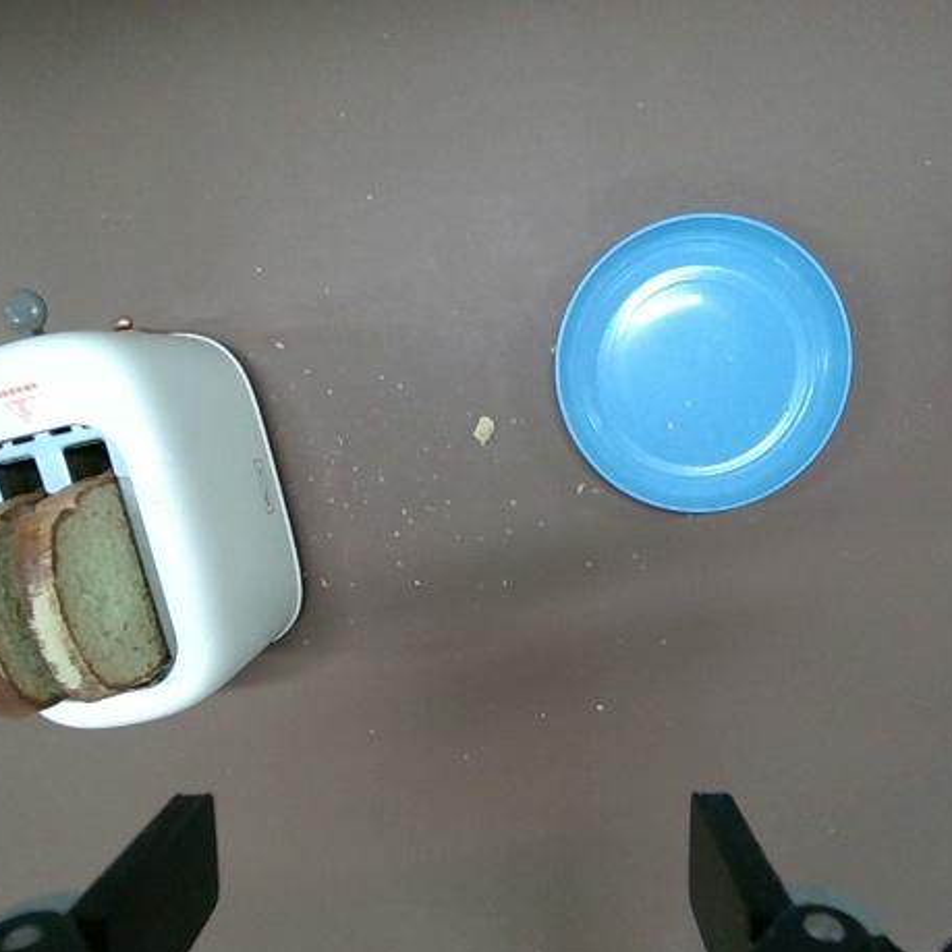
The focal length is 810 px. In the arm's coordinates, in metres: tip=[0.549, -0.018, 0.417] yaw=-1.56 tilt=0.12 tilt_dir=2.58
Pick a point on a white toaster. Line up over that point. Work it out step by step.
White toaster: at (54, 409)
Spot straight below the gripper: (530, 481)
Offset right in the picture ≈ -0.247 m
Offset up in the picture ≈ 0.068 m
Picture right, in the arm's axes = (cos(yaw), sin(yaw)) = (cos(-1.56), sin(-1.56)) = (0.011, -1.000)
Picture up, in the arm's axes = (-sin(yaw), cos(yaw)) = (1.000, 0.011)
Move = offset right * picture right + offset up * picture up = -0.247 * (0.011, -1.000) + 0.068 * (1.000, 0.011) = (0.065, 0.248) m
Target = tip + move = (0.549, -0.018) + (0.065, 0.248) = (0.614, 0.230) m
Distance to move = sqrt(0.065^2 + 0.248^2) = 0.256 m
Already lined up (within 0.02 m)? 0.256 >= 0.02, so no
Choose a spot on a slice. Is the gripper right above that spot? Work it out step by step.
Slice: at (88, 600)
Spot straight below the gripper: (530, 481)
Offset right in the picture ≈ -0.212 m
Offset up in the picture ≈ -0.024 m
Picture right, in the arm's axes = (cos(yaw), sin(yaw)) = (cos(-1.56), sin(-1.56)) = (0.011, -1.000)
Picture up, in the arm's axes = (-sin(yaw), cos(yaw)) = (1.000, 0.011)
Move = offset right * picture right + offset up * picture up = -0.212 * (0.011, -1.000) + (-0.024) * (1.000, 0.011) = (-0.026, 0.212) m
Target = tip + move = (0.549, -0.018) + (-0.026, 0.212) = (0.523, 0.194) m
Distance to move = sqrt((-0.026)^2 + 0.212^2) = 0.214 m
Lined up (within 0.02 m)? 0.214 >= 0.02, so no
